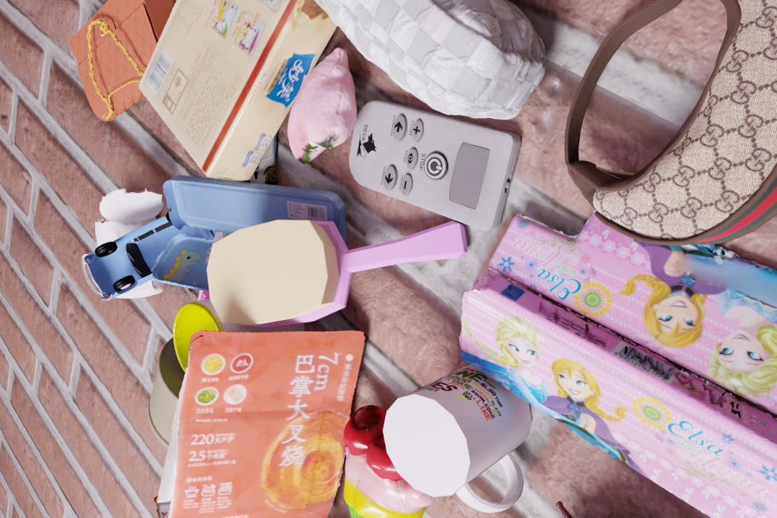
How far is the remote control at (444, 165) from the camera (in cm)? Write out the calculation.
Opposite edges: (350, 144), (510, 185)
Real size parallel to the image plane ≈ 13.3 cm
Apparent size = √((510 - 350)² + (185 - 144)²) = 165 px
Focal length ≈ 660 px
Depth = focal length × real size / apparent size = 660 × 13.3 / 165 = 53.2 cm
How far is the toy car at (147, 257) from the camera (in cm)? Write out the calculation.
Opposite edges: (81, 257), (213, 242)
Real size parallel to the image plane ≈ 14.7 cm
Apparent size = √((213 - 81)² + (257 - 242)²) = 133 px
Depth = focal length × real size / apparent size = 660 × 14.7 / 133 = 72.9 cm
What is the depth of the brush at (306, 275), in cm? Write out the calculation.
Opposite edges: (211, 254), (464, 254)
Real size parallel to the image plane ≈ 21.3 cm
Apparent size = 464 - 211 = 253 px
Depth = focal length × real size / apparent size = 660 × 21.3 / 253 = 55.6 cm
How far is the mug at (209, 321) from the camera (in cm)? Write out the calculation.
Opposite edges: (180, 366), (302, 324)
Real size parallel to the image plane ≈ 13.0 cm
Apparent size = √((302 - 180)² + (366 - 324)²) = 129 px
Depth = focal length × real size / apparent size = 660 × 13.0 / 129 = 66.5 cm
